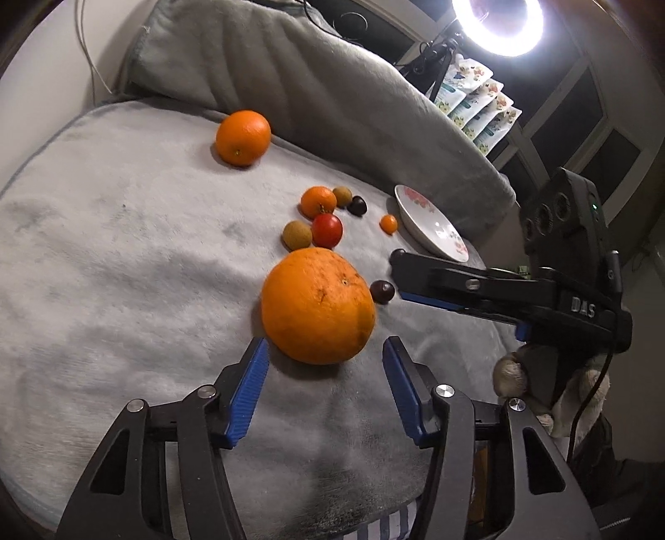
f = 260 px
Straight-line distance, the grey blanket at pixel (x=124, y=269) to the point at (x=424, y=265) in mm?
about 171 millimetres
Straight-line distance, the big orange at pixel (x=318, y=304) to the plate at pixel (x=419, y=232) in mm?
about 281 millimetres
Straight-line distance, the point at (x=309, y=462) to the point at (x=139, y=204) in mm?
about 214 millimetres
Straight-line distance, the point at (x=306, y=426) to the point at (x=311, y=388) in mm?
about 26 millimetres
